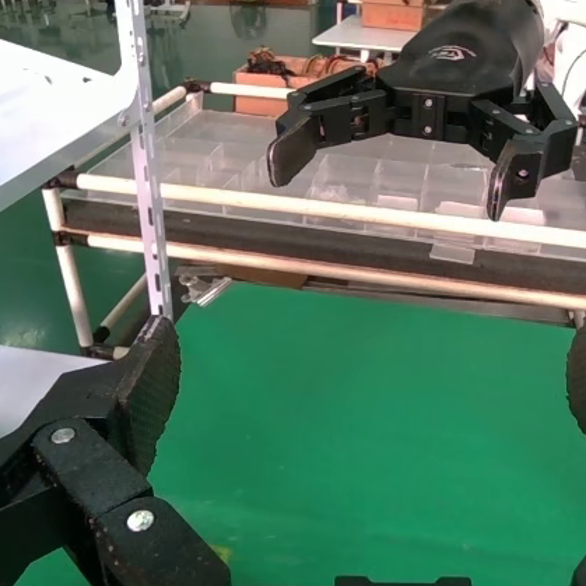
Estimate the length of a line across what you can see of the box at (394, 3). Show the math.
Real span ≈ 44.8 cm
Endpoints: (362, 3), (428, 5)
Span in the image = √((428 - 362)² + (5 - 3)²) = 66 px
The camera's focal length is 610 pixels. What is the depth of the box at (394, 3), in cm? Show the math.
Distance = focal length · real span / span in the image = 610 · 44.8 / 66 = 414.1 cm
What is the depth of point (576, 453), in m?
0.65
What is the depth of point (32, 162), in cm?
51.2
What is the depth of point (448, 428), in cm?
67.6
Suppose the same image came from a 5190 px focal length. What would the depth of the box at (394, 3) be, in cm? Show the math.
Distance = focal length · real span / span in the image = 5190 · 44.8 / 66 = 3522.9 cm
